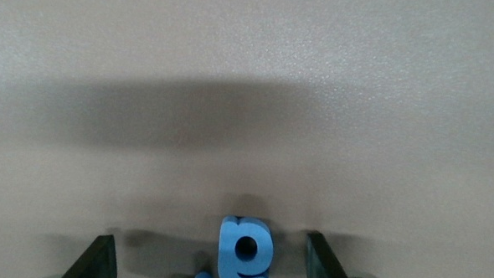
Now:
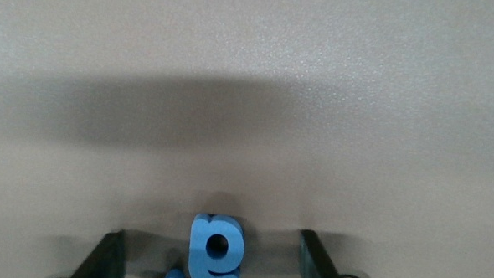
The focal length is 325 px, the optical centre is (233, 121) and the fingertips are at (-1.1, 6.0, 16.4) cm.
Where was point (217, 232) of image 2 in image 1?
[246, 234]
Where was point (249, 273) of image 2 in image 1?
[278, 275]
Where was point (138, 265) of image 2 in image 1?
[166, 268]
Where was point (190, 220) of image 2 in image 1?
[218, 223]
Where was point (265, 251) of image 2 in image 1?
[293, 253]
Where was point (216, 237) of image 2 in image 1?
[245, 239]
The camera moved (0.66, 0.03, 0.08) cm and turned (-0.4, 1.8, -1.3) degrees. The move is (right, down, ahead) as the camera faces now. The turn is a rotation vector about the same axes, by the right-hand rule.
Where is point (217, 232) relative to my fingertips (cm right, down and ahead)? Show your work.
Match in image 1: (246, 234)
Lens distortion: small
With the camera's turn undone = (246, 234) rotated by (0.4, -1.8, 1.3) degrees = (233, 232)
Parallax in x = 233 − 217 = 16 px
Pixels from centre = 233 − 233 = 0 px
Depth = (focal length × move right − pixels from centre × move ahead) ÷ parallax = (325 × 0.66 − 0 × 0.08) ÷ 16 = (214.5 − 0) ÷ 16 = 214.5 ÷ 16 = 13.4 cm
Right of the camera = (x − centre x) × depth ÷ focal length = (217 − 233) × 13.4 ÷ 325 = -0.7 cm
Down from the camera = (y − centre y) × depth ÷ focal length = (232 − 121) × 13.4 ÷ 325 = 4.6 cm
Offset = (right, down, depth) − fingertips = (-0.7, 4.6, 13.4) − (-1.1, 6.0, 16.4) = (0.4, -1.4, -3.0) cm
Between the fingers? maybe
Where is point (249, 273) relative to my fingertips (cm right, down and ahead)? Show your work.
Match in image 1: (278, 275)
Lens distortion: small
With the camera's turn undone = (278, 275) rotated by (0.4, -1.8, 1.3) degrees = (264, 273)
Parallax in x = 264 − 249 = 15 px
Pixels from centre = 264 − 233 = 31 px
Depth = (focal length × move right − pixels from centre × move ahead) ÷ parallax = (325 × 0.66 − 31 × 0.08) ÷ 15 = (214.5 − 2.48) ÷ 15 = 212.02 ÷ 15 = 14.1 cm
Right of the camera = (x − centre x) × depth ÷ focal length = (249 − 233) × 14.1 ÷ 325 = 0.7 cm
Down from the camera = (y − centre y) × depth ÷ focal length = (273 − 121) × 14.1 ÷ 325 = 6.6 cm
Offset = (right, down, depth) − fingertips = (0.7, 6.6, 14.1) − (-1.1, 6.0, 16.4) = (1.8, 0.6, -2.3) cm
Between the fingers? yes
